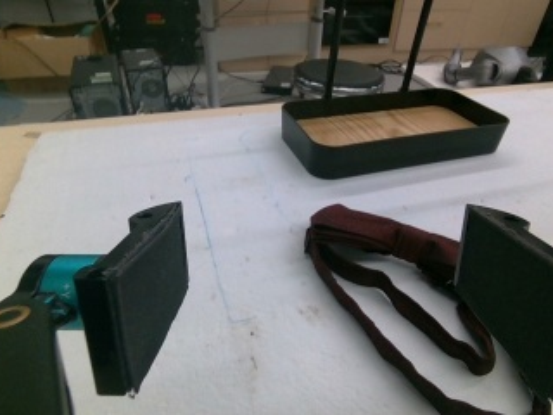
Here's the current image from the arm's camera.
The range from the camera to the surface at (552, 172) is 32.8 centimetres.
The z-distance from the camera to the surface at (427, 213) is 27.4 centimetres.
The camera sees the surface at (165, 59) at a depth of 257.5 centimetres.
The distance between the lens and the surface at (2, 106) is 200.0 centimetres.
